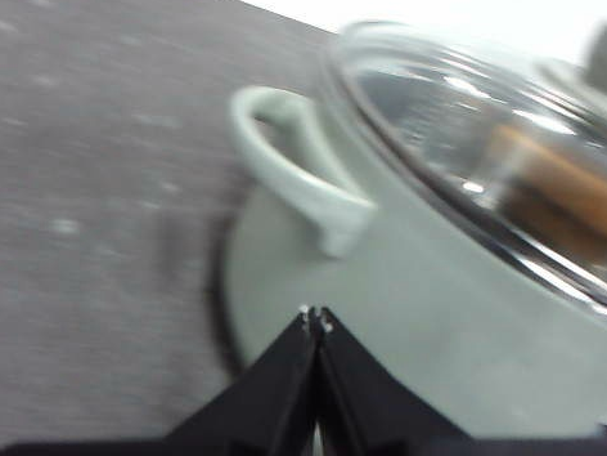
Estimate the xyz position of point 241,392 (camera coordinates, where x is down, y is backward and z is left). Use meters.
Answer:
(0.026, -0.093, 0.010)

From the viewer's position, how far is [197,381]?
10.25 inches

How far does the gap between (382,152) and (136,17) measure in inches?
17.51

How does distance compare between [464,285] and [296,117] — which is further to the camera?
[296,117]

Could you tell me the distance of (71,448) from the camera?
0.06 m

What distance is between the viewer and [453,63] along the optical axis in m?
0.33

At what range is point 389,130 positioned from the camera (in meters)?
0.19

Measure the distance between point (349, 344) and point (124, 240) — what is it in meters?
0.23

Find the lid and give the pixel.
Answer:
(513,157)

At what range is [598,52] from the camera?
8.92 inches

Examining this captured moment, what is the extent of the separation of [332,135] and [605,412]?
0.12 m

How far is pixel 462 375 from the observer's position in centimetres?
19.0

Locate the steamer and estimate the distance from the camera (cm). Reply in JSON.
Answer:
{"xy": [408, 298], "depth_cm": 19.1}

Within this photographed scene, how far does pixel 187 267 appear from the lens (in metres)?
0.32

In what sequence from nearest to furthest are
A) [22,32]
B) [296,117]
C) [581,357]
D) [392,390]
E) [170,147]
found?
[392,390] < [581,357] < [296,117] < [170,147] < [22,32]

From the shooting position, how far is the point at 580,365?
0.17m

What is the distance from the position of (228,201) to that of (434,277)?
21.4 cm

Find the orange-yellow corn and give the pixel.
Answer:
[563,199]

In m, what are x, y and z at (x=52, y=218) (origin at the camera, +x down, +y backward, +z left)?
(-0.005, -0.305, 0.129)

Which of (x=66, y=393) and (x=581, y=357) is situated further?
(x=66, y=393)
